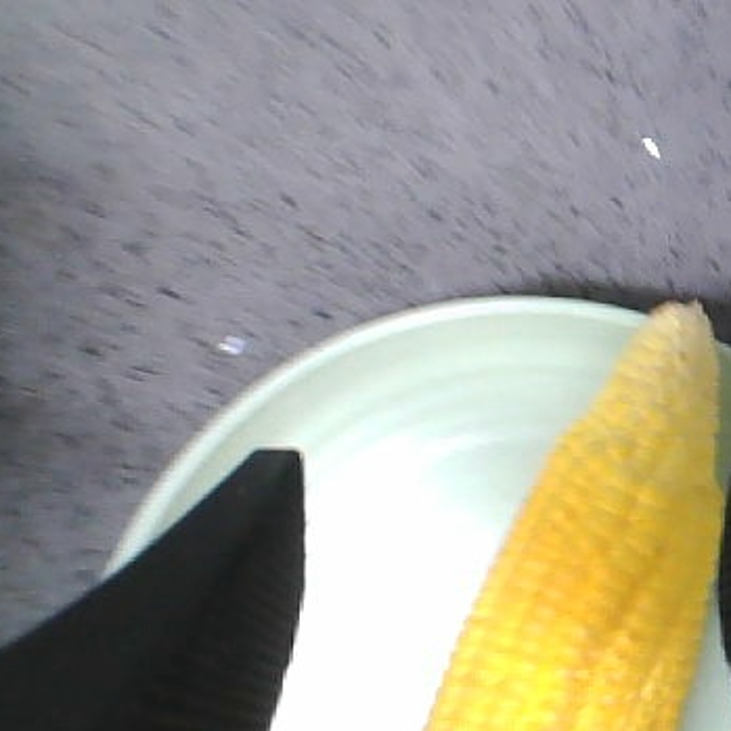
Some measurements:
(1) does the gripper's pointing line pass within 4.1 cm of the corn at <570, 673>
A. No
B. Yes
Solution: A
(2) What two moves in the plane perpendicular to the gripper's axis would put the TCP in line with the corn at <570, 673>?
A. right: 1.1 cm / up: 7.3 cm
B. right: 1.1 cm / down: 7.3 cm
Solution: B
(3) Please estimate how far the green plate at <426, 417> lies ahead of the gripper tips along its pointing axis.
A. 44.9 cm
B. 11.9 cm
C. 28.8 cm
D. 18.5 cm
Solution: B
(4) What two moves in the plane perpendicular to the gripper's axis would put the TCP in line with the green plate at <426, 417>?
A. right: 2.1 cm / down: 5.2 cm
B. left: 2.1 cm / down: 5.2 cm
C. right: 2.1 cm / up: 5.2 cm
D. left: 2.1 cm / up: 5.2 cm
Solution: B
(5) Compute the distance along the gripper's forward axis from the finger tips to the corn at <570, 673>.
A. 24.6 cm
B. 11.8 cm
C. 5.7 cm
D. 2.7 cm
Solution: C
